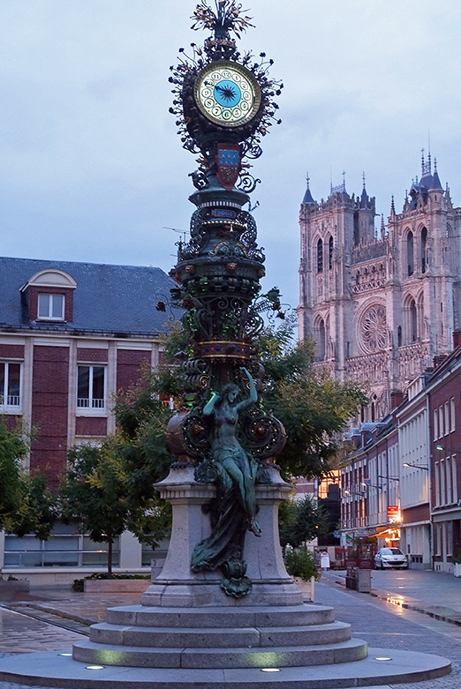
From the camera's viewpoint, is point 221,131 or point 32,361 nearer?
point 221,131

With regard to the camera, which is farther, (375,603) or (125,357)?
(125,357)

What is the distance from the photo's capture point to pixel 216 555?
47.6ft

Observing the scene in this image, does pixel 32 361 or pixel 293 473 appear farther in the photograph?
pixel 32 361

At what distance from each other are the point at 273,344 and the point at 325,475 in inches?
189

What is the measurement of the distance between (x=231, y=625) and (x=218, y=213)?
6.13 m

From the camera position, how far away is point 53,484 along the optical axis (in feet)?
141

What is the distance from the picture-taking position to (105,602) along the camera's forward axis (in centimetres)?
3082

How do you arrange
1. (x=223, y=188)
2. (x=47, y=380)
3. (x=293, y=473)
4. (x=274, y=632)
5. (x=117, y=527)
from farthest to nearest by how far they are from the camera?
(x=47, y=380)
(x=117, y=527)
(x=293, y=473)
(x=223, y=188)
(x=274, y=632)

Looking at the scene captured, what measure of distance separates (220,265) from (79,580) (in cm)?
2427

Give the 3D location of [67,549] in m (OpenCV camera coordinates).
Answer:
(-6.18, 7.78, 42.36)

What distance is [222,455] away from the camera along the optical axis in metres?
14.9

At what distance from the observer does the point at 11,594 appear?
1311 inches

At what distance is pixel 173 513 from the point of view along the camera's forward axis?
15256mm

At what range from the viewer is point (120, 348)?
4487cm

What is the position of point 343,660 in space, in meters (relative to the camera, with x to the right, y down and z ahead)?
(1.38, 3.87, 13.63)

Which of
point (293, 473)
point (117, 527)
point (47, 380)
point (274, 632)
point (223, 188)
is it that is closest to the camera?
point (274, 632)

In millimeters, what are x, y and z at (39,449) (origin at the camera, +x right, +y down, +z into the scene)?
(-7461, 4100, 43509)

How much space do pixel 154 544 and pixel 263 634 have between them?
2466cm

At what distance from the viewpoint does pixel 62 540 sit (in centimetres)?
4232

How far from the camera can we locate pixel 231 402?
1547 centimetres

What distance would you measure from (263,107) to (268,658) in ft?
27.0

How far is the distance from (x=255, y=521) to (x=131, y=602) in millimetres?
18137
